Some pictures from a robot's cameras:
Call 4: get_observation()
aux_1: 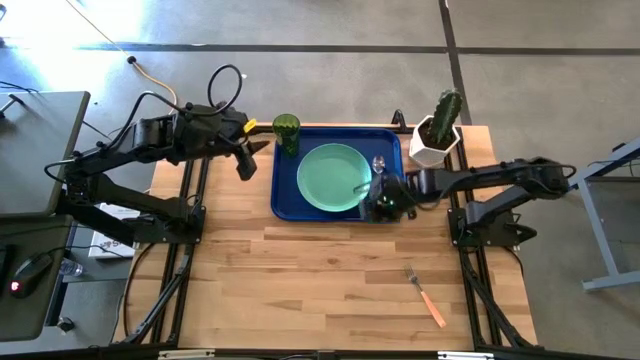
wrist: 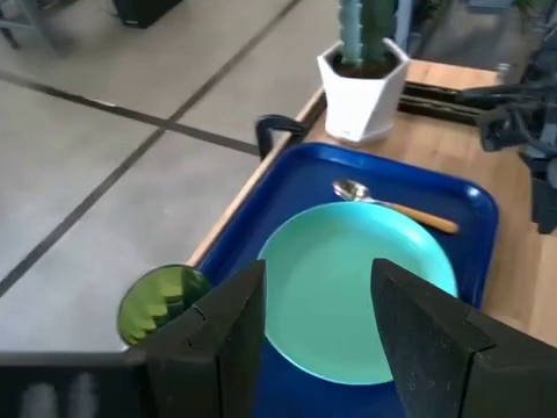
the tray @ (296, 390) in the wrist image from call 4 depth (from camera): 17.2 in
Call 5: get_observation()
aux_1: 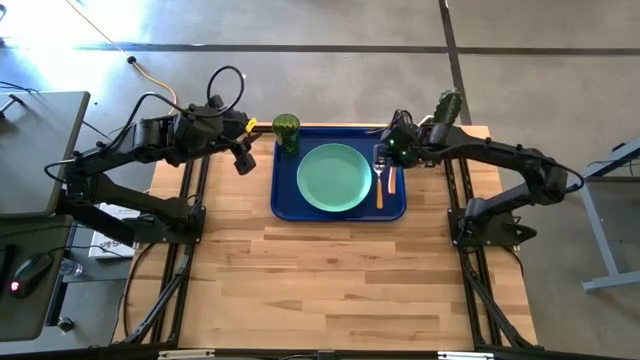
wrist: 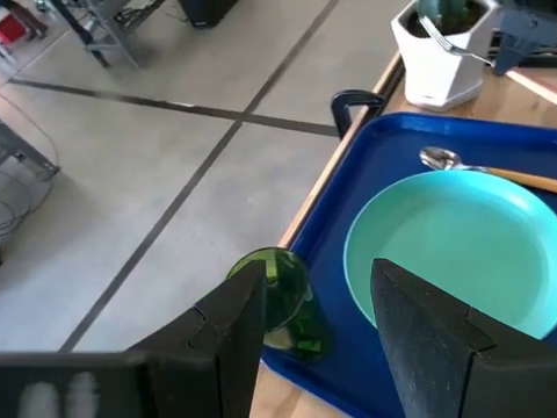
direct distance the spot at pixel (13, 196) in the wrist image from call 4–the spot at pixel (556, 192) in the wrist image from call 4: 97.7 in
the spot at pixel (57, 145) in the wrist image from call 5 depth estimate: 122.0 in
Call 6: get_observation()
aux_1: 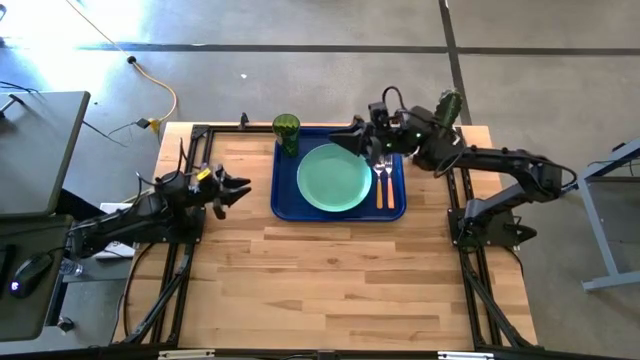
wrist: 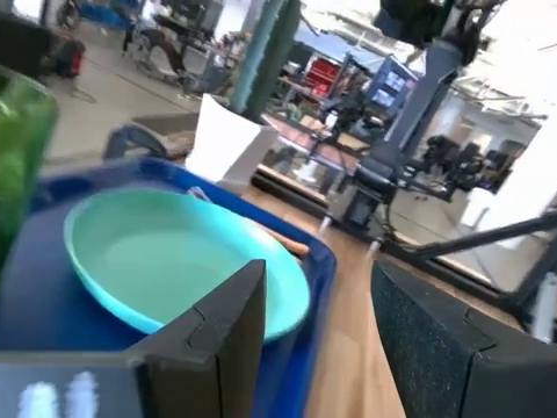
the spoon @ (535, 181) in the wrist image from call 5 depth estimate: 19.0 in
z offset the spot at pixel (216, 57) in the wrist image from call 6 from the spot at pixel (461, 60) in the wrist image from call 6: 183.3 in
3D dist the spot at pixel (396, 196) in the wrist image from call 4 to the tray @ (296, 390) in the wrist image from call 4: 13.0 in
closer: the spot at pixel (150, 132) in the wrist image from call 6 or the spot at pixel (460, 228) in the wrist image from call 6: the spot at pixel (150, 132) in the wrist image from call 6
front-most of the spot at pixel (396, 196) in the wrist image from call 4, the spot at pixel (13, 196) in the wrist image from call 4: the spot at pixel (396, 196) in the wrist image from call 4
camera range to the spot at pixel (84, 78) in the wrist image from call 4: 113.9 in
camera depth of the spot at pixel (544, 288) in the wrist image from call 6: 26.9 in
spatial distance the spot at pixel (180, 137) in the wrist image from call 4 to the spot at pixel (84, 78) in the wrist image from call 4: 48.7 in
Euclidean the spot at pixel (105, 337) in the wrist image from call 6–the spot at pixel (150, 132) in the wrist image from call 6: 17.7 in
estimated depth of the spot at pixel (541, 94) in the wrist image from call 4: 13.8 in
